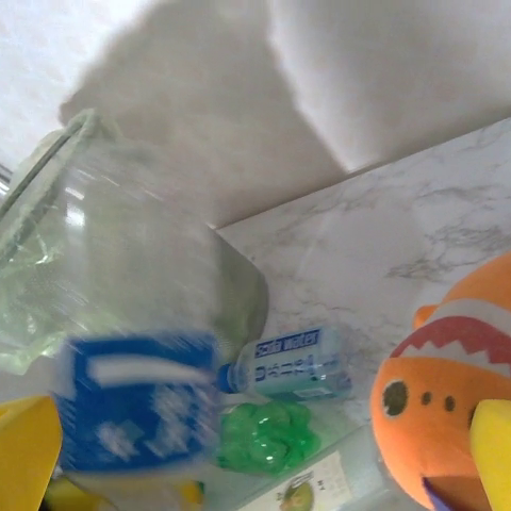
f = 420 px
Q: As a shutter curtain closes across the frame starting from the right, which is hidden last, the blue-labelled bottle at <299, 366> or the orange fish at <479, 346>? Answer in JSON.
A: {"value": "the blue-labelled bottle"}
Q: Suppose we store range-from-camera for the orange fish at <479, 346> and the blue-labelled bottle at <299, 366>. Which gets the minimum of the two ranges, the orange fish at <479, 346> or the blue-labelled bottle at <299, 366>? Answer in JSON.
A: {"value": "the orange fish"}
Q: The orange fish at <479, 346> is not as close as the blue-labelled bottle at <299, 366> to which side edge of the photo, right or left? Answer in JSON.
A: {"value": "left"}
